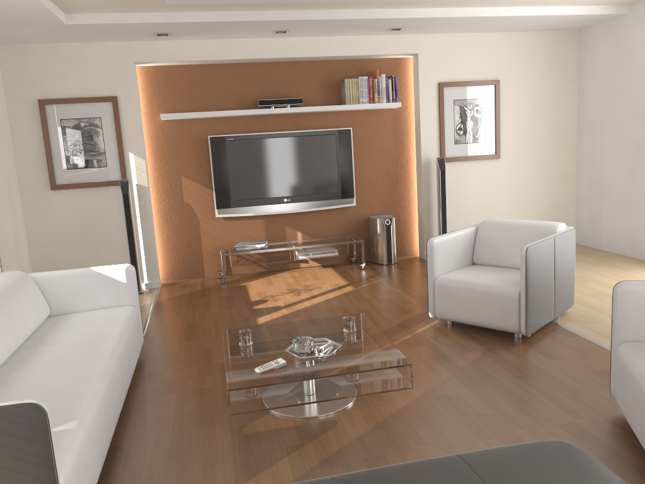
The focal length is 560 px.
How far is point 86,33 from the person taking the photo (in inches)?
200

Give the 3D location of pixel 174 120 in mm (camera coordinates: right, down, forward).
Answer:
(-1585, -1302, 5969)

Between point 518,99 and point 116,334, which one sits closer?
point 116,334

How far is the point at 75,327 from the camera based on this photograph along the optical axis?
11.2 feet

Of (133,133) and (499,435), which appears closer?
(499,435)

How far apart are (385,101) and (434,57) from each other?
2.37 ft

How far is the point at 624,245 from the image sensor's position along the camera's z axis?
6068 millimetres

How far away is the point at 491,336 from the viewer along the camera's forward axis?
3.89m

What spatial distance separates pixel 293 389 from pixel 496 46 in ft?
16.5

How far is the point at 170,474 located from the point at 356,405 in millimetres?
1012

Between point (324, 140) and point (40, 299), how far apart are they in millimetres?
3534

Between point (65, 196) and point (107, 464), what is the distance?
148 inches

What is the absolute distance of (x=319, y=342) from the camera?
10.2ft

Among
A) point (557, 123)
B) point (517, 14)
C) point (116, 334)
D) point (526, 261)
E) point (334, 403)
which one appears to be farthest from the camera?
point (557, 123)

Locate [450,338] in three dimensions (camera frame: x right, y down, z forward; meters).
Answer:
(0.89, 0.67, 3.89)

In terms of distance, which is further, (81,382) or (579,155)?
(579,155)

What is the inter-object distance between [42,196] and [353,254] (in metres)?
3.38

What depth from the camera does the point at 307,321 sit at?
3.49m

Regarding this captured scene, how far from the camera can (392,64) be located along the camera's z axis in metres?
6.35

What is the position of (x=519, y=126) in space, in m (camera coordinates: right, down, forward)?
(2.30, -1.35, 6.51)

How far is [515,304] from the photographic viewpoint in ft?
12.1

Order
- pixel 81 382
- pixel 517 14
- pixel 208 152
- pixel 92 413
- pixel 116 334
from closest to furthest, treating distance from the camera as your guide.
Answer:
pixel 92 413 → pixel 81 382 → pixel 116 334 → pixel 517 14 → pixel 208 152

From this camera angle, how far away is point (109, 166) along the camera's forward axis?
5.67 m
